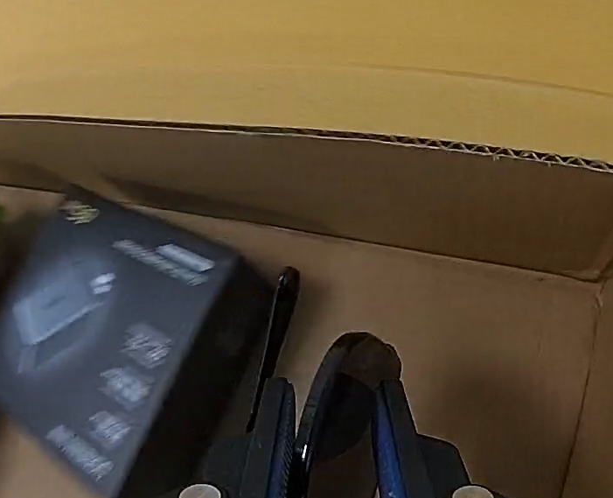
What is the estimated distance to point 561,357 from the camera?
0.587 feet

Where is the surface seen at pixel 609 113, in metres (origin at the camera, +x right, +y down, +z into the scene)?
(0.143, -0.065, 0.219)

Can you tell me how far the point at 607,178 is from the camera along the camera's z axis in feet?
0.408

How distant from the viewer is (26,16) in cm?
39.4

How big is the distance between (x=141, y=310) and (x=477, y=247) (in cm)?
12.3

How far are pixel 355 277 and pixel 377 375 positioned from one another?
9.7 cm

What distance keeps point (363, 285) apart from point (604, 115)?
5.58 inches

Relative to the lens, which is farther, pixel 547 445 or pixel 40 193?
pixel 40 193

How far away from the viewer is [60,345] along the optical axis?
0.606ft

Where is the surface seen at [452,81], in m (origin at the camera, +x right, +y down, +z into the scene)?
(0.071, -0.082, 0.248)

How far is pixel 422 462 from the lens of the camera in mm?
84

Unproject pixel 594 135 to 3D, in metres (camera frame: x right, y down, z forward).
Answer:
(0.131, -0.053, 0.217)

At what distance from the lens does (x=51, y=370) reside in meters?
0.182

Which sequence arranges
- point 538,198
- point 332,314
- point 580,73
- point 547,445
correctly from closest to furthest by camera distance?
point 538,198
point 547,445
point 332,314
point 580,73

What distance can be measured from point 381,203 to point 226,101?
0.137 meters

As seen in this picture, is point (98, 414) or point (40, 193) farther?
point (40, 193)

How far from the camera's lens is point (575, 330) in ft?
0.593

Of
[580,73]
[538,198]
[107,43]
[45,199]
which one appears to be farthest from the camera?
[107,43]

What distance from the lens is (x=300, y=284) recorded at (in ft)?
0.713

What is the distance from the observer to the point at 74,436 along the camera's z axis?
169mm

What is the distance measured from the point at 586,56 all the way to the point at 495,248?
0.132m

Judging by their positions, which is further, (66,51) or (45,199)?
(66,51)

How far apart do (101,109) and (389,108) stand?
0.584 feet
